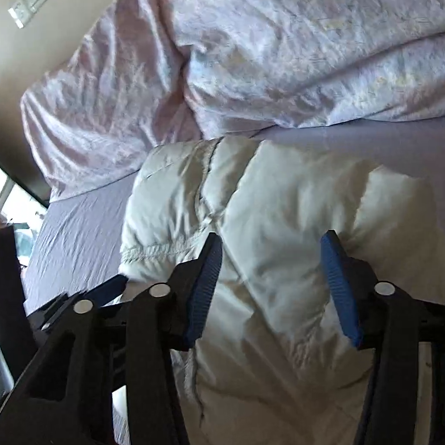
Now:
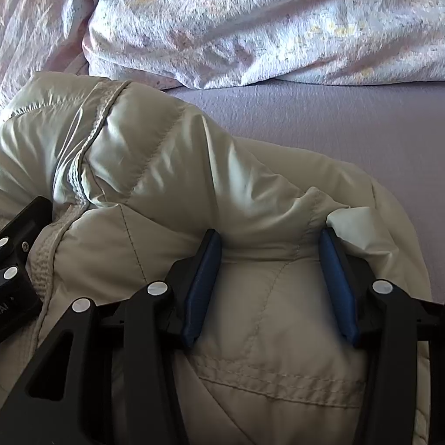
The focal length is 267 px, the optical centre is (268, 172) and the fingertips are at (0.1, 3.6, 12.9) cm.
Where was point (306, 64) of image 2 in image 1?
[376, 111]
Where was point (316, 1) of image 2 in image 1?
[379, 56]
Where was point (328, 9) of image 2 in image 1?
[389, 62]
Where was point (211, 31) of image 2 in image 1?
[299, 86]
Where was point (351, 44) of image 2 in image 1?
[409, 93]
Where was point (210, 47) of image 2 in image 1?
[299, 96]
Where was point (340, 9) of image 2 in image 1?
[399, 61]
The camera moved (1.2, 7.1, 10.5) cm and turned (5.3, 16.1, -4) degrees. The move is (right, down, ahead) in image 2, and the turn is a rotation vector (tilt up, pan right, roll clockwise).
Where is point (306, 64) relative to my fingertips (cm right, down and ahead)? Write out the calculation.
Same point in image 1: (376, 111)
Lens distortion: significant, but it mostly cancels in the depth
Corrected for the turn = (376, 111) rotated by (-5.3, -16.1, 4) degrees = (298, 144)
Parallax in y = 144 - 64 = 80 px
Pixels from centre = 144 - 172 = -28 px
Depth = (focal length * move down - pixels from centre * move ahead) / parallax = (267 * 7.1 - (-28) * 10.5) / 80 = (1895.7 - (-294)) / 80 = 2189.7 / 80 = 27.4 cm
Right of the camera: about 4.2 cm
Down from the camera: about -11.9 cm
From the fingertips = (right, down, depth) - fingertips = (4.2, -11.9, 27.4) - (0.1, 3.6, 12.9) = (4.1, -15.5, 14.5) cm
Between the fingers? no
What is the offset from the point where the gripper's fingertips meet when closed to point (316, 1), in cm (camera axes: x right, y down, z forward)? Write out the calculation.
Same point in image 1: (379, 56)
Lens distortion: too large to triangulate
Depth by eye: about 24.1 cm
Right of the camera: about 5.2 cm
Down from the camera: about -18.3 cm
From the fingertips = (right, down, depth) - fingertips = (5.2, -18.3, 24.1) - (0.1, 3.6, 12.9) = (5.1, -21.9, 11.2) cm
Between the fingers? no
